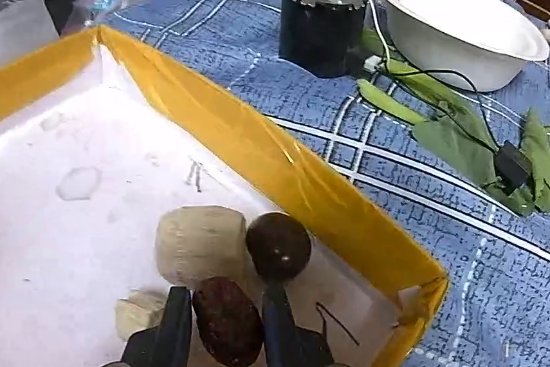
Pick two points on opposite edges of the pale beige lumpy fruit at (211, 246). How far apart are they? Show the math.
Actual size ≈ 3.1 cm
Edges: (155, 247), (244, 246)
Size in pixels = √((244 - 155)² + (247 - 246)²) = 89 px
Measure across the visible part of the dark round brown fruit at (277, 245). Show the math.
Actual size ≈ 2.8 cm
Edges: (260, 216), (297, 276)
Size in pixels = √((297 - 260)² + (276 - 216)²) = 70 px
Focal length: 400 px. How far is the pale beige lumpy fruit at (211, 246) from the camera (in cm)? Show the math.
Depth = focal length · actual size / size in pixels = 400 · 3.1 / 89 = 13.9 cm
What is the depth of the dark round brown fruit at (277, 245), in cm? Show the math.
Depth = focal length · actual size / size in pixels = 400 · 2.8 / 70 = 16.0 cm
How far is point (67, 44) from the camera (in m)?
0.210
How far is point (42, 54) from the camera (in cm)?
20.2
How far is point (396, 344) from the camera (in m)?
0.116
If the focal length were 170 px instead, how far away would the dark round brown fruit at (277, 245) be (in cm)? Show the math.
Depth = focal length · actual size / size in pixels = 170 · 2.8 / 70 = 6.8 cm
